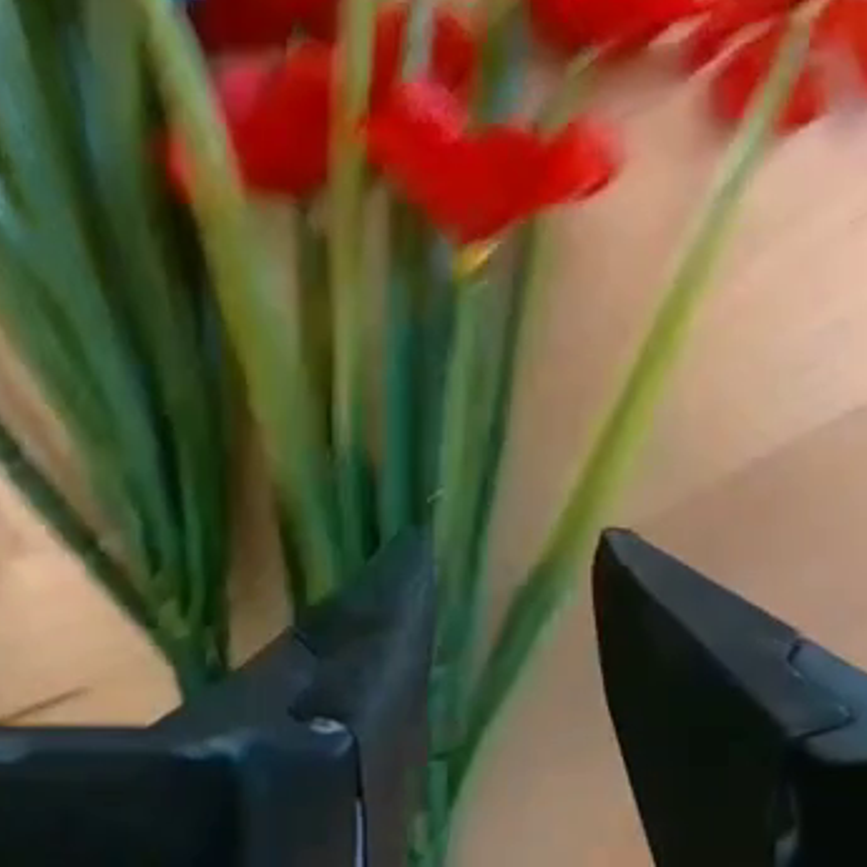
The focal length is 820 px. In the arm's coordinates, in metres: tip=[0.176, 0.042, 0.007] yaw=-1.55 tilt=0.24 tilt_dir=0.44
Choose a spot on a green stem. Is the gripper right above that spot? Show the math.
Green stem: at (621, 430)
Spot straight below the gripper: (491, 520)
Offset right in the image ≈ 0.020 m
Offset up in the image ≈ 0.015 m
Image right, in the arm's axes = (cos(yaw), sin(yaw)) = (cos(-1.55), sin(-1.55)) = (0.021, -1.000)
Image up, in the arm's axes = (-sin(yaw), cos(yaw)) = (1.000, 0.021)
Move = offset right × image right + offset up × image up = 0.020 × (0.021, -1.000) + 0.015 × (1.000, 0.021) = (0.015, -0.020) m
New position = tip + move = (0.176, 0.042) + (0.015, -0.020) = (0.191, 0.022) m
Length of the move = √(0.015² + (-0.020)²) = 0.025 m
Lined up (within 0.02 m)? 0.025 ≥ 0.02, so no
